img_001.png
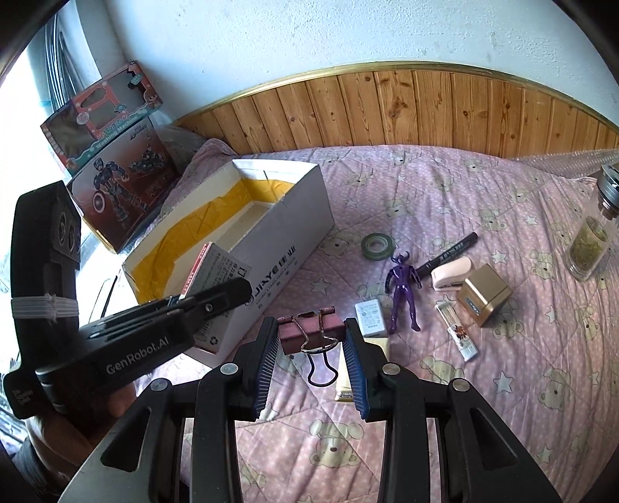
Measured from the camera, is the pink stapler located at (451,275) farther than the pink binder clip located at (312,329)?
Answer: Yes
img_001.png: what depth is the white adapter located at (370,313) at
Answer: 26.7 cm
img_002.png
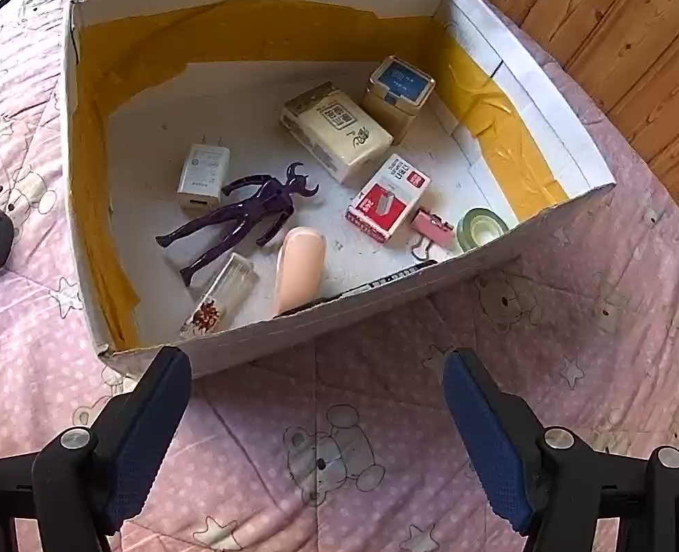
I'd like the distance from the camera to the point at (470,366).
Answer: 10.1 cm
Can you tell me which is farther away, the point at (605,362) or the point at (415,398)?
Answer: The point at (605,362)
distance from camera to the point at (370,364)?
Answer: 27.5 cm
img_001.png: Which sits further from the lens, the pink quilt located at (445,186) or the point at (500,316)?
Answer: The pink quilt located at (445,186)
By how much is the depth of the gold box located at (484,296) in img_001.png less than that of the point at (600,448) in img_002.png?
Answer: 8.6 cm
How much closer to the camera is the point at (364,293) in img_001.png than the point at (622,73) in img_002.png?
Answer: 11.5 cm
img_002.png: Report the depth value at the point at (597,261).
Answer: 36.5 cm
